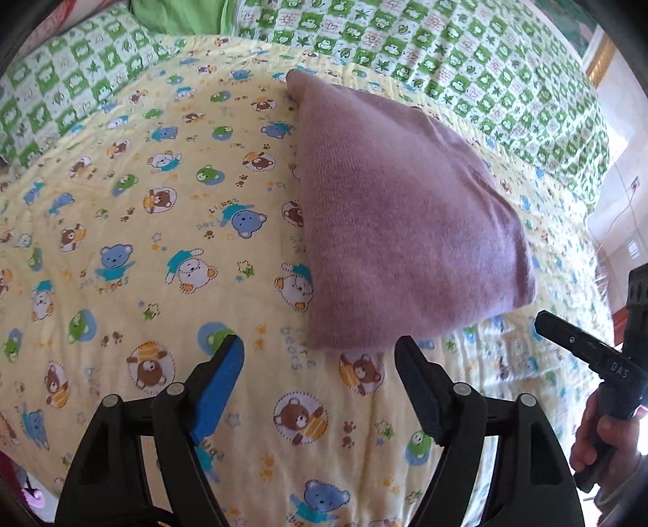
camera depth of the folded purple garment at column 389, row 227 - 17.5 cm
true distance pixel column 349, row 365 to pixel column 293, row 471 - 8.7 cm
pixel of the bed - column 162, row 284
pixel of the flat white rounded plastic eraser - not in view
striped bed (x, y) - no striped bed visible
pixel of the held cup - held cup not visible
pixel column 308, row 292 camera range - 19.4 cm
